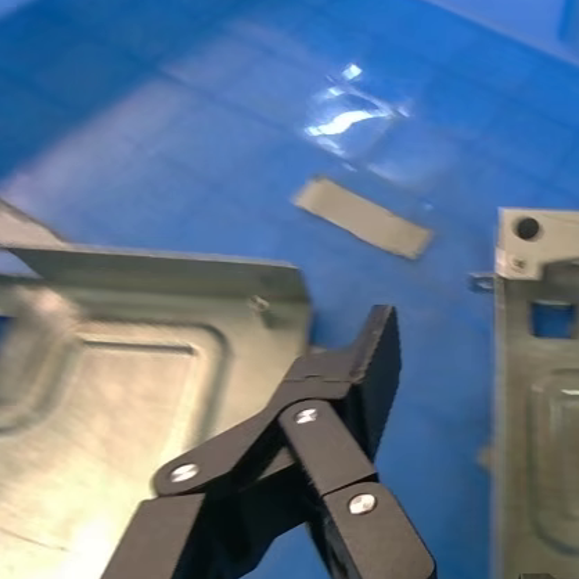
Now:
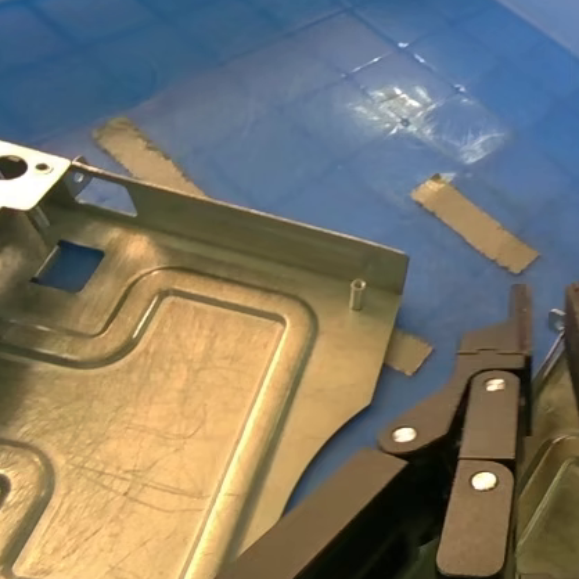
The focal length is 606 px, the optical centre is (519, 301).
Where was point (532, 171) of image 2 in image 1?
[420, 147]
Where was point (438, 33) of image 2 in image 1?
[310, 28]
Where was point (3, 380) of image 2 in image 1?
out of view
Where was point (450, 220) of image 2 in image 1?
[338, 220]
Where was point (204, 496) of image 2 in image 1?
hidden
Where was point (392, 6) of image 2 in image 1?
[260, 10]
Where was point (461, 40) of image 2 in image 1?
[335, 29]
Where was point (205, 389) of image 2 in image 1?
[120, 433]
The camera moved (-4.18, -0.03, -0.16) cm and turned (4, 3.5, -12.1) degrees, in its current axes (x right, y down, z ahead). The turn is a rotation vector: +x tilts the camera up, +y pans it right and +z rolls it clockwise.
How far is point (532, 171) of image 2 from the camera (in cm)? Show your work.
In image 1: (420, 147)
Lens distortion: small
Without the rotation = (420, 147) rotated by (-4, -3.5, 12.1) degrees = (414, 169)
Parallax in x = 414 - 532 = -118 px
Pixels from centre = 414 - 519 = -105 px
Depth = (focal length · move right - pixels from centre · move ahead) / parallax = (606 · (-4.18) - (-105) · (-0.16)) / (-118) = (-2533.08 - 16.8) / (-118) = -2549.88 / (-118) = 21.6 cm
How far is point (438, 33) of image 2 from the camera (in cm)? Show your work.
In image 1: (310, 28)
Lens distortion: small
Without the rotation = (310, 28) rotated by (-4, -3.5, 12.1) degrees = (333, 32)
Parallax in x = 333 - 438 = -105 px
Pixels from centre = 333 - 519 = -186 px
Depth = (focal length · move right - pixels from centre · move ahead) / parallax = (606 · (-4.18) - (-186) · (-0.16)) / (-105) = (-2533.08 - 29.76) / (-105) = -2562.84 / (-105) = 24.4 cm
